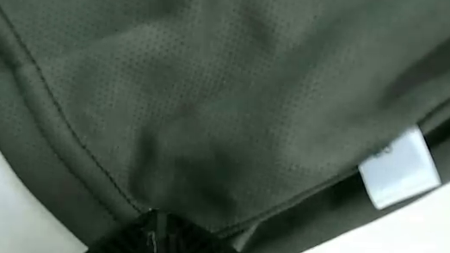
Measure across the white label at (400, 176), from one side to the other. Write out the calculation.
Physical size ≈ 1.7 cm
Edges: (388, 145), (409, 198)
Apparent size = √((409 - 388)² + (198 - 145)²) = 57 px
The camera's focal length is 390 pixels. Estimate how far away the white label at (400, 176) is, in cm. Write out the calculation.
Distance from the camera = focal length × physical size / apparent size = 390 × 1.7 / 57 = 11.6 cm
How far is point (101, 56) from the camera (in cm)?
10.5
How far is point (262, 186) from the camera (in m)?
0.113
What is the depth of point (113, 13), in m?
0.102
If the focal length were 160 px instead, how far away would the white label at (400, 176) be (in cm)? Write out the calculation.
Distance from the camera = focal length × physical size / apparent size = 160 × 1.7 / 57 = 4.8 cm
